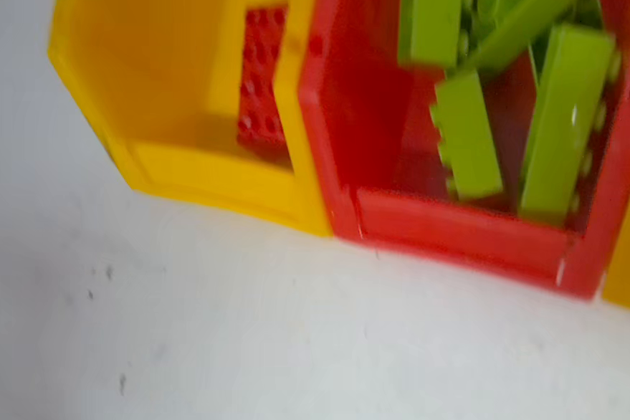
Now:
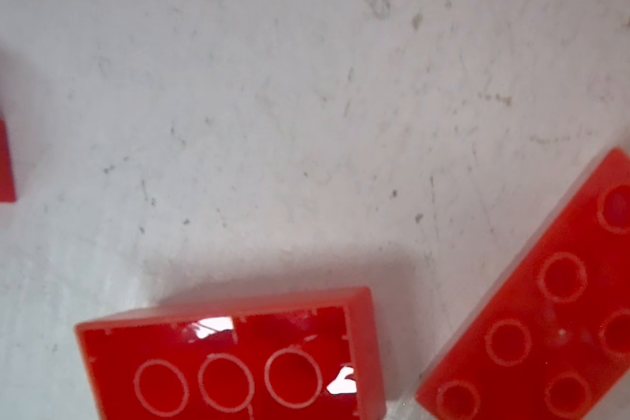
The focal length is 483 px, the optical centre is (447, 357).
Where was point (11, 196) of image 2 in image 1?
out of view
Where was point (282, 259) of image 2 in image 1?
out of view
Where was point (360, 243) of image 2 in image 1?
out of view
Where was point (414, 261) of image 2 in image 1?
out of view
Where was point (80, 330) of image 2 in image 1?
out of view
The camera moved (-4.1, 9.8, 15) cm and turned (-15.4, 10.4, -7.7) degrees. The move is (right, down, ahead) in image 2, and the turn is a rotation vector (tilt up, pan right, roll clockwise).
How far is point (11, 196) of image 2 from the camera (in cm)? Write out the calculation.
In image 1: out of view, so can't triangulate
Depth ≈ 12.4 cm
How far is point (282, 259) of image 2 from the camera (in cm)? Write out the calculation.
In image 1: out of view, so can't triangulate
Depth ≈ 12.2 cm
